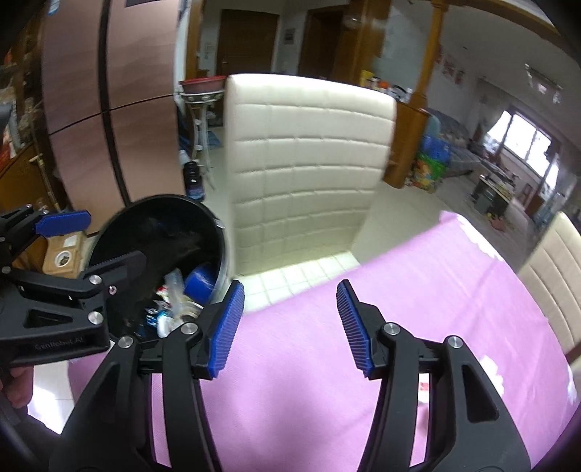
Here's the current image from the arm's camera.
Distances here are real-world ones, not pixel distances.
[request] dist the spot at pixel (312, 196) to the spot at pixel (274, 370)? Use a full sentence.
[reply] The Euclidean distance from the spot at pixel (312, 196) to the spot at pixel (274, 370) measures 396 millimetres.
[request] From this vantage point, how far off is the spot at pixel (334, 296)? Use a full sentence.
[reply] The photo places the spot at pixel (334, 296) at a depth of 251 millimetres.
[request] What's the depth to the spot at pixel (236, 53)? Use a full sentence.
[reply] In this image, the depth of the spot at pixel (236, 53) is roughly 2771 millimetres.
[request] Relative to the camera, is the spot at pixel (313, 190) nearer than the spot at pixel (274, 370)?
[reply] No
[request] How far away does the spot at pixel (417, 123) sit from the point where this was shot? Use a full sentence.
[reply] The z-distance from the camera to the spot at pixel (417, 123) is 1639 millimetres.
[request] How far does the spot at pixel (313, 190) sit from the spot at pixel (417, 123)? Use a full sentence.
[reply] As the crow flies, the spot at pixel (417, 123) to the spot at pixel (313, 190) is 1836 millimetres.
